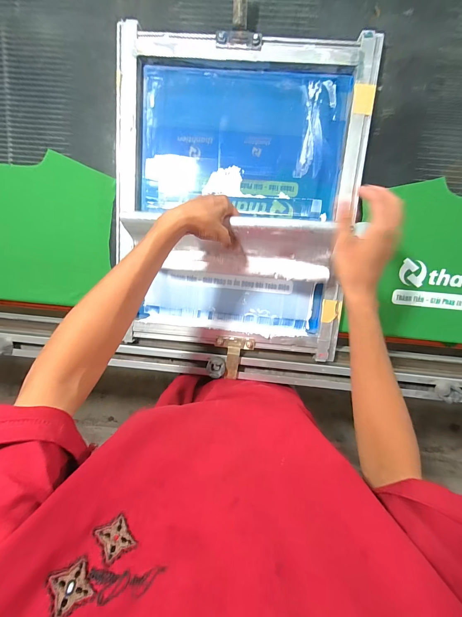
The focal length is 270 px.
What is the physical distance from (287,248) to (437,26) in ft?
1.641

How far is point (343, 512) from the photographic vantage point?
272 mm

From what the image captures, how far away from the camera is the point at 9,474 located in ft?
0.664

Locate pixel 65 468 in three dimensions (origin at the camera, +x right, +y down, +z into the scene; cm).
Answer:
(-15.3, 14.7, 25.0)

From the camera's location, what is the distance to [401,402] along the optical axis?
0.353m

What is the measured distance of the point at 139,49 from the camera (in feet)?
1.670

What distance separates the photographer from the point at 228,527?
0.261 meters

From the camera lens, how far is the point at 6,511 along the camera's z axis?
18.7cm

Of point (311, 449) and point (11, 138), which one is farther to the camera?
point (11, 138)

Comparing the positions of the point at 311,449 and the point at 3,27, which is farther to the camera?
the point at 3,27

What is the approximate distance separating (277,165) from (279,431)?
48.8 cm

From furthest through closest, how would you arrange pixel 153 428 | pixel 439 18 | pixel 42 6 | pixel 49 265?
pixel 49 265 → pixel 42 6 → pixel 439 18 → pixel 153 428

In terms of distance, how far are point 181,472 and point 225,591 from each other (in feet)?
0.381

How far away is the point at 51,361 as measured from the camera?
27.8 cm

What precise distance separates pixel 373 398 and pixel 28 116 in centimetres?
83.1

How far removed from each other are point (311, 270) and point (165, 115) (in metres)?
0.427

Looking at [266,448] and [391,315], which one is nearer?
[266,448]

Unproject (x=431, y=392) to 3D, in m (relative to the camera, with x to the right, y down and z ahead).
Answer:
(0.424, 0.177, 0.573)

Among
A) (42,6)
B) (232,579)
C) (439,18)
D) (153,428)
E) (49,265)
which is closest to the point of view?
(232,579)

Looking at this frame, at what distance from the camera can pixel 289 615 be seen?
0.622 ft

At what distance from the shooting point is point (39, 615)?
16.9 centimetres

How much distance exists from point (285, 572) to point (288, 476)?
10.4cm

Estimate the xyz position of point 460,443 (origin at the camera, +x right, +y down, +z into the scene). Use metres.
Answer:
(1.300, 0.767, 1.538)
